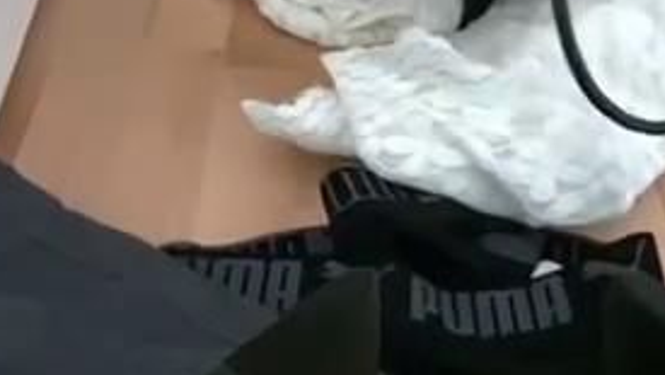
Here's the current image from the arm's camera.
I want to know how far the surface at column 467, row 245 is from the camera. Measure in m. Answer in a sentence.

The distance between the lens and the surface at column 467, row 245 is 0.347 m.

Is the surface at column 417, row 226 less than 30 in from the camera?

Yes

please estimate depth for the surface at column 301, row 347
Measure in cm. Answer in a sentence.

The surface at column 301, row 347 appears at a camera distance of 8.0 cm.

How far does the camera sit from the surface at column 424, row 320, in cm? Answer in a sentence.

The range from the camera to the surface at column 424, row 320 is 32.9 cm.

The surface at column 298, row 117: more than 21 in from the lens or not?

No

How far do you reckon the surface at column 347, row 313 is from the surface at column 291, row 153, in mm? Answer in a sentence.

The distance of the surface at column 347, row 313 from the surface at column 291, row 153 is about 327 mm.

